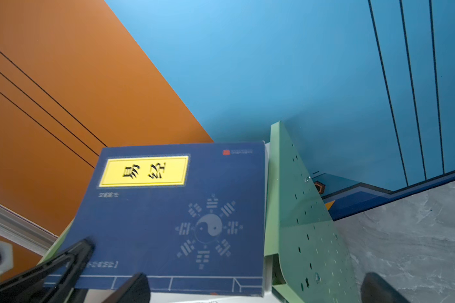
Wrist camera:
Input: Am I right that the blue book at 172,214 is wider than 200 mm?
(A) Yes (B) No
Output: B
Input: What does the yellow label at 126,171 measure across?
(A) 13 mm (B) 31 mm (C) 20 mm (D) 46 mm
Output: B
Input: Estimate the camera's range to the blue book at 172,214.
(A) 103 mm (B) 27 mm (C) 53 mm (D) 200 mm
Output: D
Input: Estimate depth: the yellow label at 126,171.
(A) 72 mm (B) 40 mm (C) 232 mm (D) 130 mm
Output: C
